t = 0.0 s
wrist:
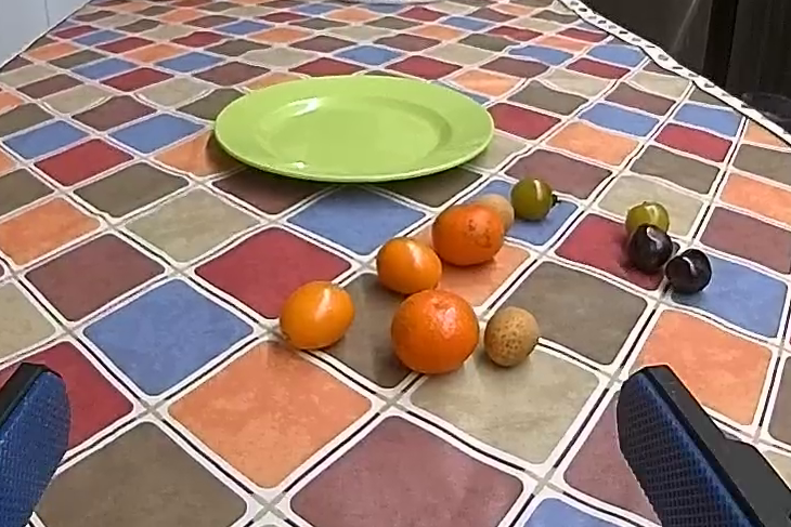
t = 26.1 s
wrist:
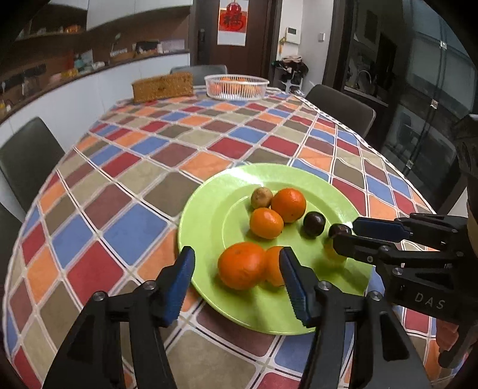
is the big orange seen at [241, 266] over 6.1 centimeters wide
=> no
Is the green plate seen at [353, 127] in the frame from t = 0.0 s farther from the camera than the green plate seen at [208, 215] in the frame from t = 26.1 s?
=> yes
